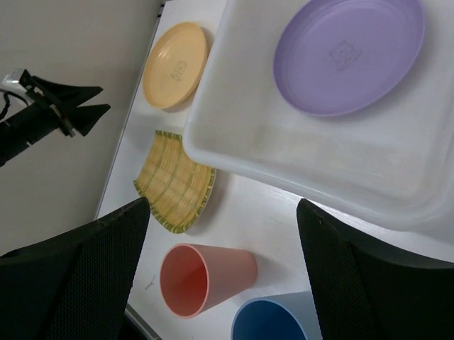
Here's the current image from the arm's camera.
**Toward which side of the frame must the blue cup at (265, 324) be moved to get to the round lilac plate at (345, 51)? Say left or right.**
right

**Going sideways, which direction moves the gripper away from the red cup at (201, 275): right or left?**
right

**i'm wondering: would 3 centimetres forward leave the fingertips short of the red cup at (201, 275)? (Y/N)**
Y

